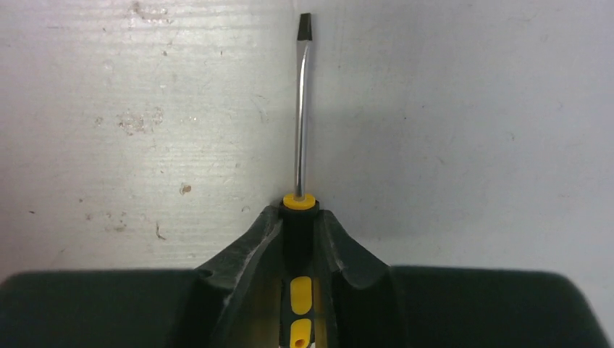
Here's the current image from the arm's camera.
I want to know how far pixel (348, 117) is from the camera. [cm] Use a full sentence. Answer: The camera sees pixel (348, 117) at a depth of 13.3 cm.
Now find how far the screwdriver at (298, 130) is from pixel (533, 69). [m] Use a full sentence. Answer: The estimated distance from the screwdriver at (298, 130) to pixel (533, 69) is 0.101 m.
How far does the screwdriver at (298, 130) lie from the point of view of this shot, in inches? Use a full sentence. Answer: From the lens, the screwdriver at (298, 130) is about 5.3 in away.
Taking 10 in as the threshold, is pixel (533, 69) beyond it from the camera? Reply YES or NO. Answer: NO.
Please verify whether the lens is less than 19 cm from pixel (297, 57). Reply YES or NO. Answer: YES.
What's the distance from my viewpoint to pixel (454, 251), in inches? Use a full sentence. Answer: The camera sees pixel (454, 251) at a depth of 6.5 in.
